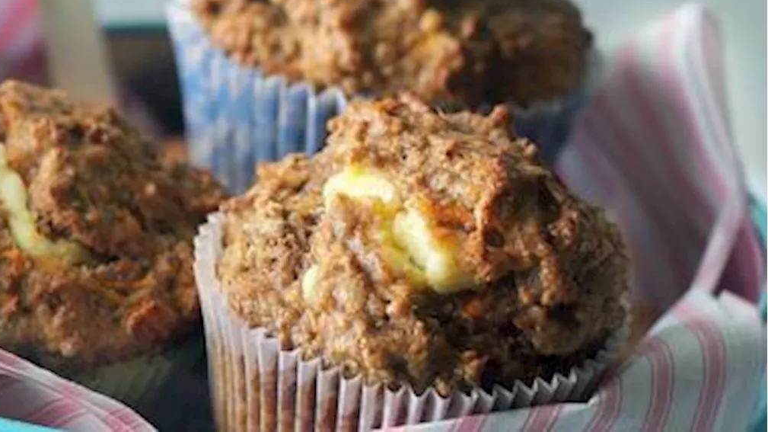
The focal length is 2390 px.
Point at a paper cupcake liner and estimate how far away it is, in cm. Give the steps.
Pixel: (291, 110)
Edge pixels: (183, 98), (569, 128)
Size in pixels = sqrt((569 - 183)^2 + (128 - 98)^2) = 387 px
True size: about 7.3 cm
Depth = focal length * true size / size in pixels = 2390 * 7.3 / 387 = 45.1 cm
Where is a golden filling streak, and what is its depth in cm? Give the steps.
Pixel: (403, 229)
Edge pixels: (342, 171), (464, 288)
Size in pixels = sqrt((464 - 342)^2 + (288 - 171)^2) = 169 px
True size: about 2.4 cm
Depth = focal length * true size / size in pixels = 2390 * 2.4 / 169 = 33.9 cm
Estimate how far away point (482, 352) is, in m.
0.340
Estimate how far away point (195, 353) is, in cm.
37.6
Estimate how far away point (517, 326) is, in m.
0.341
